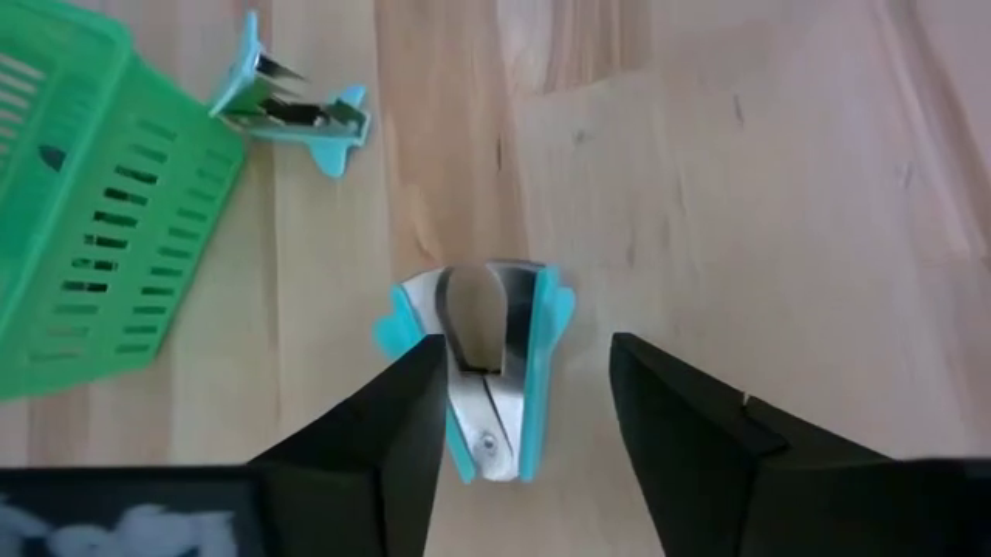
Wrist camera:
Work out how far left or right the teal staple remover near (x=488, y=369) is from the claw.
Left: 1.2 centimeters
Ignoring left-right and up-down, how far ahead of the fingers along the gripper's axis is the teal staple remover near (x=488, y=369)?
Roughly 1.4 centimeters
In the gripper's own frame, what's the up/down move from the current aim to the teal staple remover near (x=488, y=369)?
Down: 1.0 centimeters
